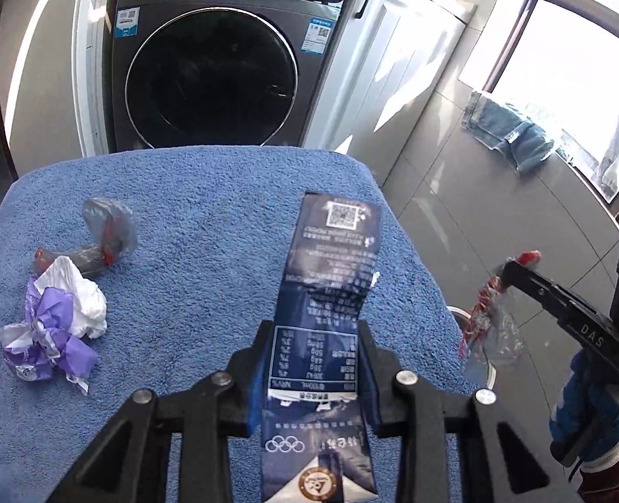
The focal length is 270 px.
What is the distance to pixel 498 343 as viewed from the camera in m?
0.148

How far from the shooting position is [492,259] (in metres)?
0.636

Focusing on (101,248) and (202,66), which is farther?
(202,66)

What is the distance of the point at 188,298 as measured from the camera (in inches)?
8.26

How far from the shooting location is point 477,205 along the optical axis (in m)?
0.675

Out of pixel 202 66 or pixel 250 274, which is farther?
pixel 202 66

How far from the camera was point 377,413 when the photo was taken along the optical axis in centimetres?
6.9

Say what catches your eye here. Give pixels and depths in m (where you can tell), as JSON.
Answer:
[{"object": "flat blue milk pouch", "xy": [327, 277], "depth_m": 0.105}, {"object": "towel", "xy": [196, 208], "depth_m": 0.276}, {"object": "carton", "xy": [318, 347], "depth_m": 0.096}, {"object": "crumpled wrapper", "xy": [50, 339]}]

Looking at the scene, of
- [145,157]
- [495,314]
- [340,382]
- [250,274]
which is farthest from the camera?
[145,157]

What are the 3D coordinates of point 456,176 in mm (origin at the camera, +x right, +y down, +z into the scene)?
(469, -244, 746)

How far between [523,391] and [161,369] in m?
0.822

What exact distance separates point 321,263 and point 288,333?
0.031m

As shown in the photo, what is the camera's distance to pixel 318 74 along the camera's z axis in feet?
2.122

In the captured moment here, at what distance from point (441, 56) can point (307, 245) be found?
0.970 metres

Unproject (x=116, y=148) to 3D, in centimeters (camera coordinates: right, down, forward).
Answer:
(-61.7, -33.2, 64.7)

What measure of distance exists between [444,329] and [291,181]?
0.262 meters

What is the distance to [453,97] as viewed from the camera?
701 millimetres

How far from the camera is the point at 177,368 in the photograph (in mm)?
171
